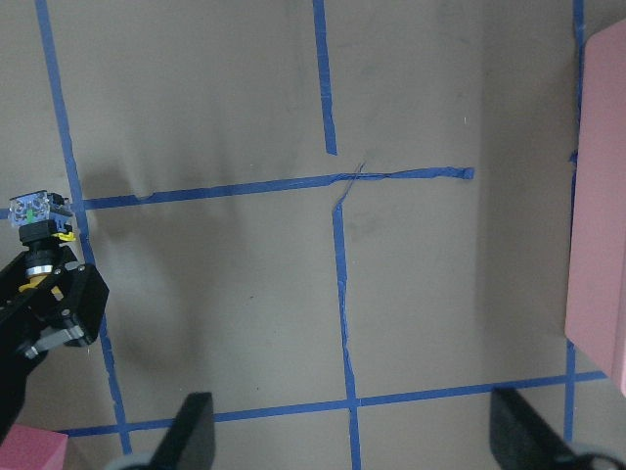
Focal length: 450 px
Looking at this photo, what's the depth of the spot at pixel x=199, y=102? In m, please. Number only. 0.413
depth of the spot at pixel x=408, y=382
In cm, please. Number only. 47.6
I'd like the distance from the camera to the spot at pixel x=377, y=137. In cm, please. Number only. 42.5
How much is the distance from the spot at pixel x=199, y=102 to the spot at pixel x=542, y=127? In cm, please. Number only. 32.2
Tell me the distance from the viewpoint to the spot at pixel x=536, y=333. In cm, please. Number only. 47.0
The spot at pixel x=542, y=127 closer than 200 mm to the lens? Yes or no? no
